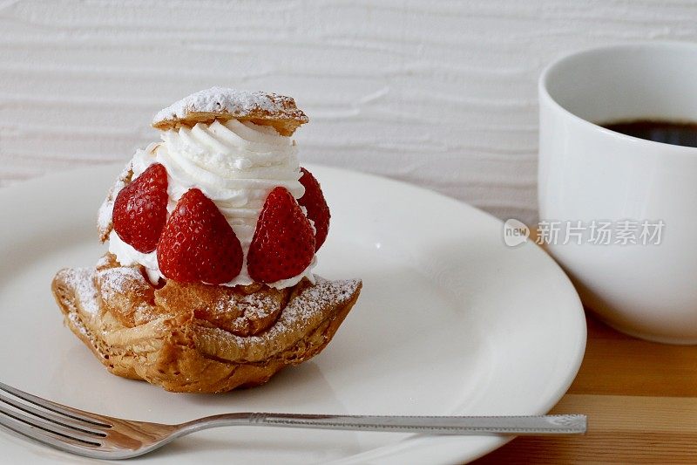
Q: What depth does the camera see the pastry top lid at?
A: 36.0cm.
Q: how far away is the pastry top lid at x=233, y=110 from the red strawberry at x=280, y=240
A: 3.9cm.
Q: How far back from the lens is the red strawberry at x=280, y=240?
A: 36.3cm.
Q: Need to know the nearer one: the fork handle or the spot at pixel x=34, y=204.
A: The fork handle.
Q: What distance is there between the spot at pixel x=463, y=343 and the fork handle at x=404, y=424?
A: 6.5cm.
